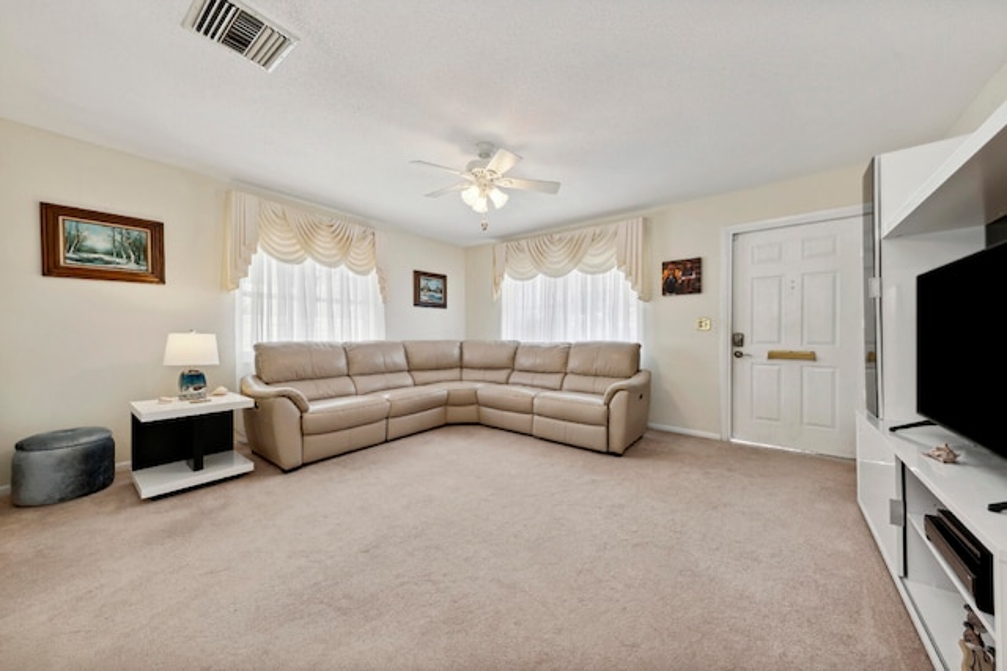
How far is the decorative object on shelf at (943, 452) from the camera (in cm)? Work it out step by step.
Edges: (927, 450), (958, 462)
Actual size ≈ 12.2 cm
Apparent size = sqrt((958 - 927)^2 + (462 - 450)^2) = 33 px
Focal length ≈ 370 px
Depth = focal length * actual size / apparent size = 370 * 12.2 / 33 = 136.8 cm
